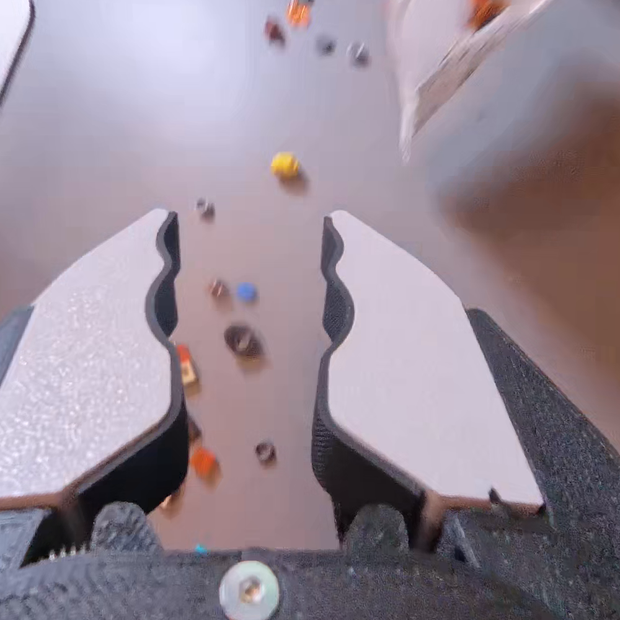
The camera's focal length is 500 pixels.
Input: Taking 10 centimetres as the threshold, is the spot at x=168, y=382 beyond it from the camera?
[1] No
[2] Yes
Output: 1
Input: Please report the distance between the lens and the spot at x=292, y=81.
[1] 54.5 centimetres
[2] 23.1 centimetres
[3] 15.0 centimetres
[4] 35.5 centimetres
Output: 2
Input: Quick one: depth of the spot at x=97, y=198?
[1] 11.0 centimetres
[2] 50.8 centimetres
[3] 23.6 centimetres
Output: 3
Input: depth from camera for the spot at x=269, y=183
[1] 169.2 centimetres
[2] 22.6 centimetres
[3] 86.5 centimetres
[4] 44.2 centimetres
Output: 2
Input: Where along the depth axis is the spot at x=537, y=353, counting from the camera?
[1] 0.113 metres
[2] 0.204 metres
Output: 2
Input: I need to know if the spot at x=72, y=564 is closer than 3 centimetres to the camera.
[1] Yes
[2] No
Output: 2
